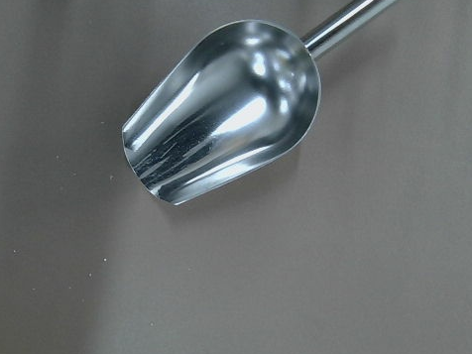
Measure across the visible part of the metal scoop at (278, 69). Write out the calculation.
Real size ≈ 8.1 cm
Opposite edges: (232, 23), (316, 107)
Apparent size = √((316 - 232)² + (107 - 23)²) = 119 px
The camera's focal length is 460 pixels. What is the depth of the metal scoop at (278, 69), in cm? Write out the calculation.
Distance from the camera = focal length · real size / apparent size = 460 · 8.1 / 119 = 31.3 cm
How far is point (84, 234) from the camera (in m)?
0.35
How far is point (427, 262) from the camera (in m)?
0.35
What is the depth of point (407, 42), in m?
0.35
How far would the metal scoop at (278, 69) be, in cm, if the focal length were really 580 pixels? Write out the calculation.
Distance from the camera = focal length · real size / apparent size = 580 · 8.1 / 119 = 39.5 cm
